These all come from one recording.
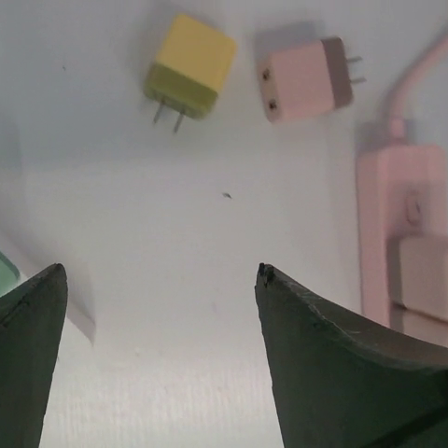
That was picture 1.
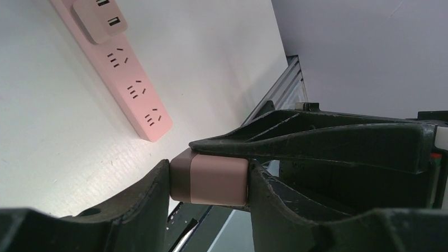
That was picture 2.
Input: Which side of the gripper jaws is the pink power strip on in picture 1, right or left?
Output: right
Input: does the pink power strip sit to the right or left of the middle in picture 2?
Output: left
